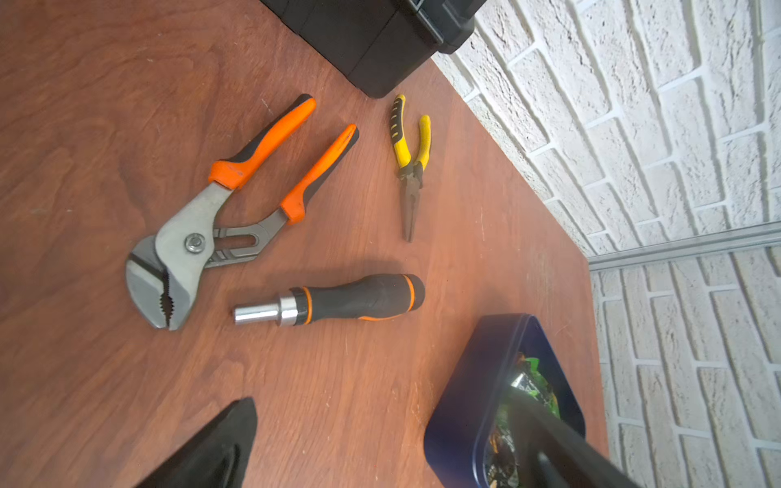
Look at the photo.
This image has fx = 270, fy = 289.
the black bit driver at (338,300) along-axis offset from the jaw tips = 9.8 cm
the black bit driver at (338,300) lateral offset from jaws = left: 3.3 cm
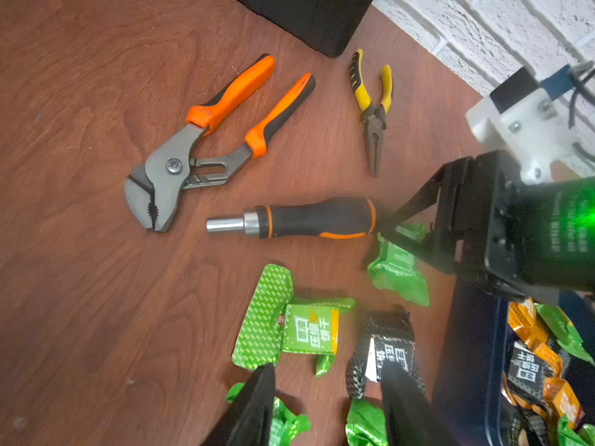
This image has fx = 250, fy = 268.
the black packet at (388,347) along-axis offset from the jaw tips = 7.0 cm
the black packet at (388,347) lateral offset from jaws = right: 4.4 cm
